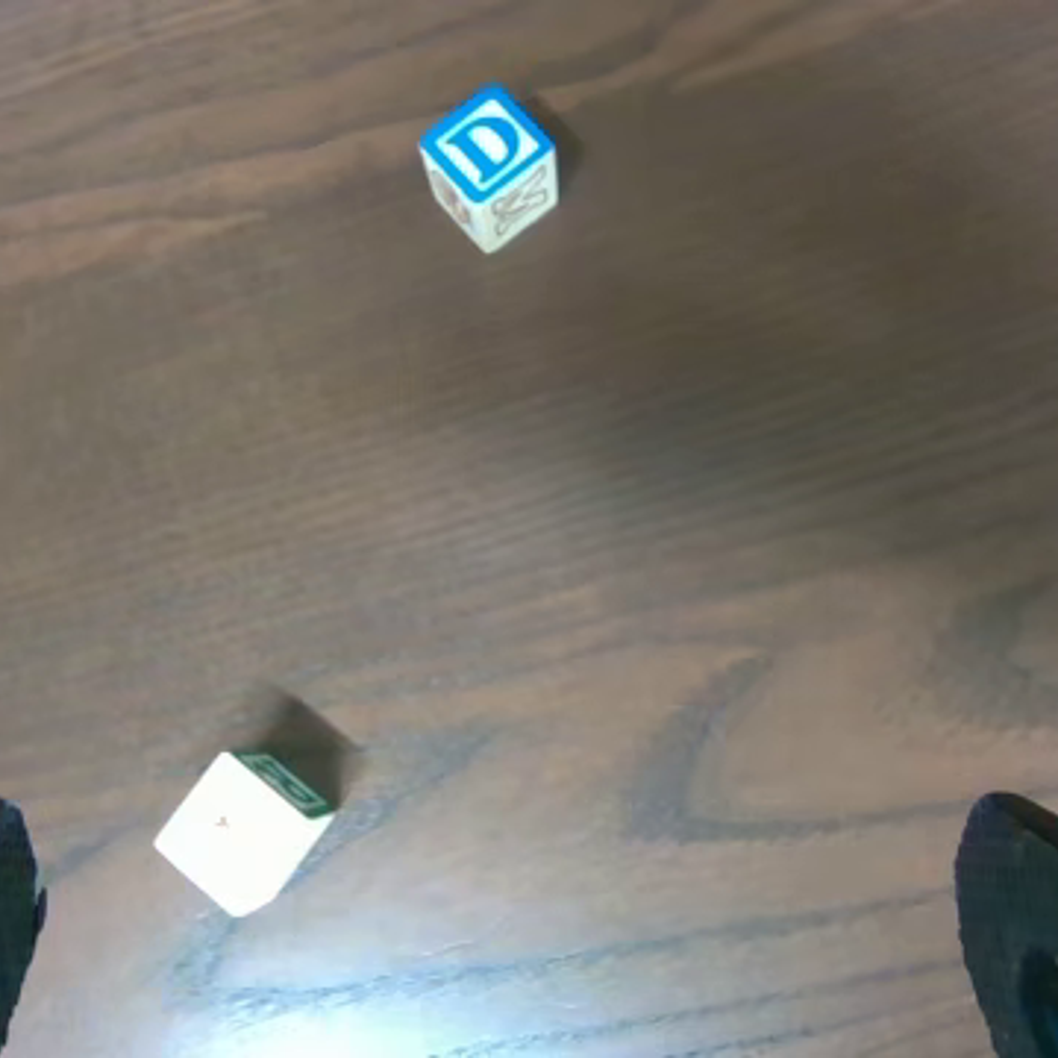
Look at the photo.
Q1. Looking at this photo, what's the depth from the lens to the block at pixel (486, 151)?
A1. The depth is 27.6 centimeters.

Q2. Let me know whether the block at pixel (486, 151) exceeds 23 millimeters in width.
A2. Yes.

